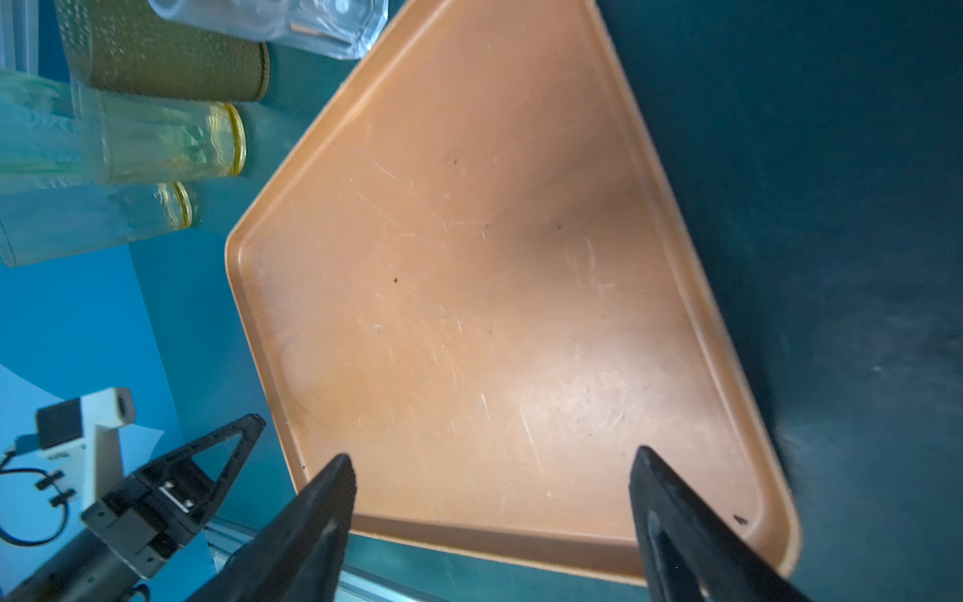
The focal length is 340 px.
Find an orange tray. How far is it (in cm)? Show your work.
Pixel: (486, 331)
Opposite edges: (370, 53), (575, 573)
Apparent size = √((575 - 370)² + (573 - 53)²) = 559 px
Physical size ≈ 28.0 cm
Distance from the camera = focal length × physical size / apparent size = 340 × 28.0 / 559 = 17.0 cm
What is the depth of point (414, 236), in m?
0.202
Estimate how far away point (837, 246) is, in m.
0.105
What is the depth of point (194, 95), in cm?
24.1
